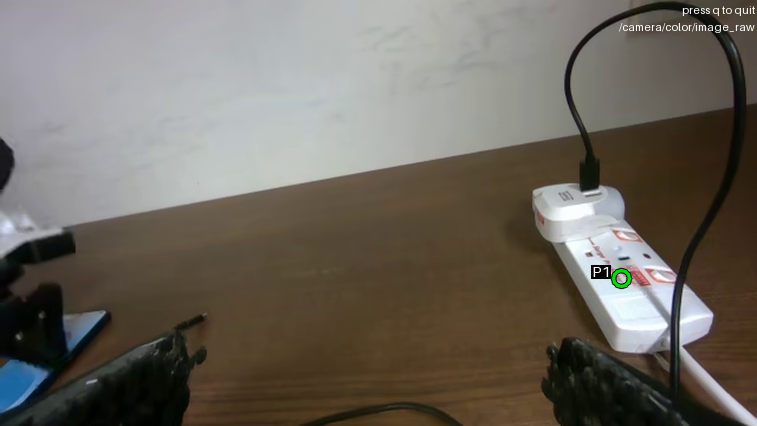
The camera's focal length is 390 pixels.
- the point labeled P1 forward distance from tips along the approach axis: 6.8 inches
